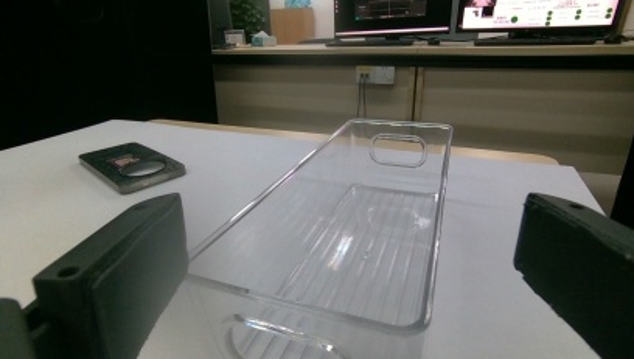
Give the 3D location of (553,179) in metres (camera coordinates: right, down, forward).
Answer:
(0.263, 0.000, 0.370)

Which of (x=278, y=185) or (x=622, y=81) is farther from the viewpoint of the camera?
(x=622, y=81)

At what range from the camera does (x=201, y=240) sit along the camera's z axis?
11.26 inches

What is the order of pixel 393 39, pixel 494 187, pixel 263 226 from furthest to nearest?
1. pixel 393 39
2. pixel 494 187
3. pixel 263 226

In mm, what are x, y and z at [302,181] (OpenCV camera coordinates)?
(-10, 1, 243)

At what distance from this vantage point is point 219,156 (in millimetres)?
475

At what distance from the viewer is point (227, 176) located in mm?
409

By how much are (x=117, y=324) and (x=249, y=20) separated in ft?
12.46

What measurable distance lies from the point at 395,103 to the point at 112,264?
159.2cm

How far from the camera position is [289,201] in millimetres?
229

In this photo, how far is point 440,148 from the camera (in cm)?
32.0

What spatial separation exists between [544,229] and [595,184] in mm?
1636

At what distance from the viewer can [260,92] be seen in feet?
5.80

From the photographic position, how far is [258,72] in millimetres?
1722

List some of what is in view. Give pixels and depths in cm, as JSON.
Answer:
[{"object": "tray", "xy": [355, 237], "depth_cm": 28.3}, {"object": "phone case", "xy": [131, 167], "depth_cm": 41.6}]

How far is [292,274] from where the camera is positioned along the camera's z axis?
0.791 ft

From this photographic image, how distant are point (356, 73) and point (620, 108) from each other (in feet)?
3.40

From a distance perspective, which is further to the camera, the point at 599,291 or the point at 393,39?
the point at 393,39
